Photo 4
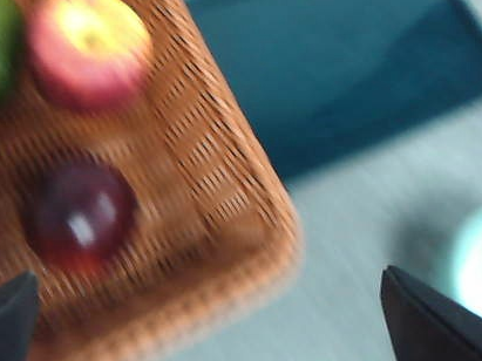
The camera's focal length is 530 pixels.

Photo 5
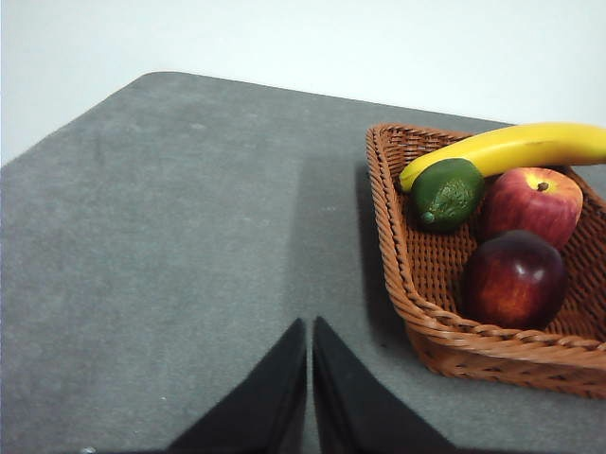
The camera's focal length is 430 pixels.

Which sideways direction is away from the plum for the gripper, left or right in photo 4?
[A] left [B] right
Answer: [B]
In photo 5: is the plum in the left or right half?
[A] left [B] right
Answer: [B]
